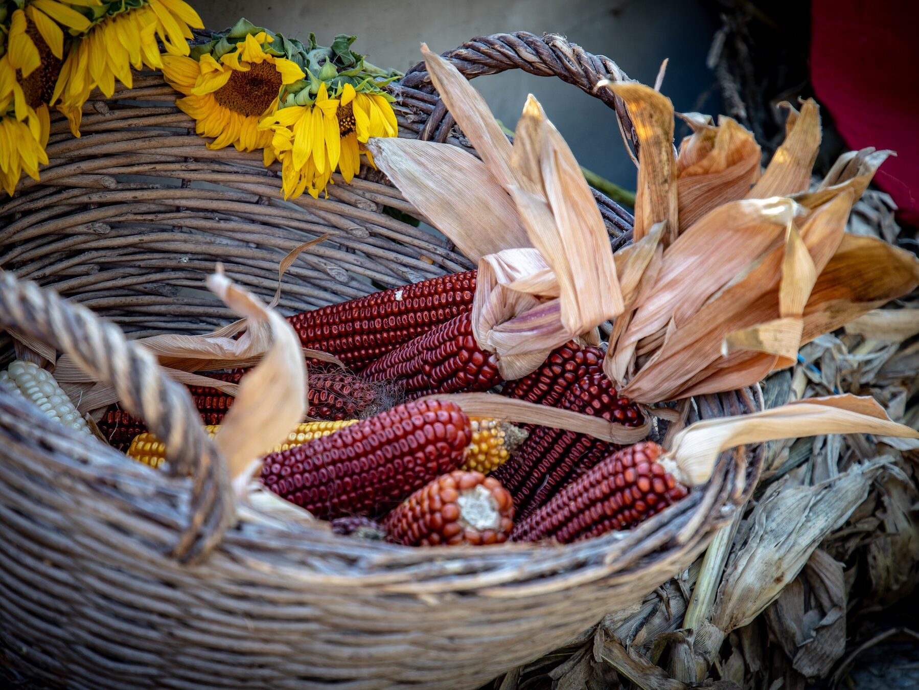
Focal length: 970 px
I'm wondering whether the pale corn husk located at 513,225 is less wide than 10 centimetres.
Answer: yep
Tell me the width of the dark red corn cob located at 370,459 in the real world. (in cm) Reply in plain English.
Answer: The dark red corn cob located at 370,459 measures 4.5 centimetres across.
I need the length of the pale corn husk located at 513,225. (in cm) Reply in plain English.
Answer: Based on the photo, the length of the pale corn husk located at 513,225 is estimated at 17.9 centimetres.
